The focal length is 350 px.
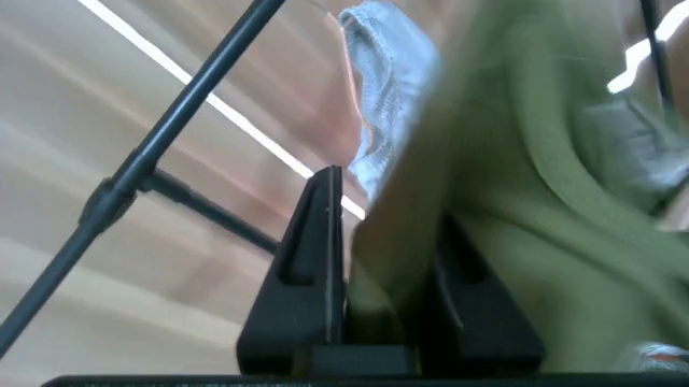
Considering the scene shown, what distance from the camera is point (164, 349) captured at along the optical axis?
693mm

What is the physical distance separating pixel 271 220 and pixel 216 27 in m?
0.350

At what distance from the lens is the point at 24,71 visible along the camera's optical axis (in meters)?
0.426

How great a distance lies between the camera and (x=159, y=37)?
1.560 ft

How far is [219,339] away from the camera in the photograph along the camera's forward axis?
2.454 ft

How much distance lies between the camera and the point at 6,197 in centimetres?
47.0

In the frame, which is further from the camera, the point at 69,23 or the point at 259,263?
the point at 259,263

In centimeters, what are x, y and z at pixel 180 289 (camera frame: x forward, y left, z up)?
(65.4, 30.7, -18.0)

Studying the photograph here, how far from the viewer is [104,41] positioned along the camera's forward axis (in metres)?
0.449

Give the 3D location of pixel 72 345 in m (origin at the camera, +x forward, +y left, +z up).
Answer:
(0.602, 0.475, -0.266)

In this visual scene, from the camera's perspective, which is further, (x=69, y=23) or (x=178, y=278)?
(x=178, y=278)

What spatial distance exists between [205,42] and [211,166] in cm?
19.2

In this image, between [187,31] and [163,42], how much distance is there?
3.7 cm

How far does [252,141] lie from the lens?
1.948 feet

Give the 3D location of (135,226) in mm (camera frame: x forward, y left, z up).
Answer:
(568, 342, -52)

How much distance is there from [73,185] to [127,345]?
337 millimetres

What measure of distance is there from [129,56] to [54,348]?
0.513 meters

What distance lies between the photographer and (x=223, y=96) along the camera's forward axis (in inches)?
21.63

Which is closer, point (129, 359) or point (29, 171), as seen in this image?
point (29, 171)

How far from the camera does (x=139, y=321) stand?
2.105 ft

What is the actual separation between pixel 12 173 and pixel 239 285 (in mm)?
407
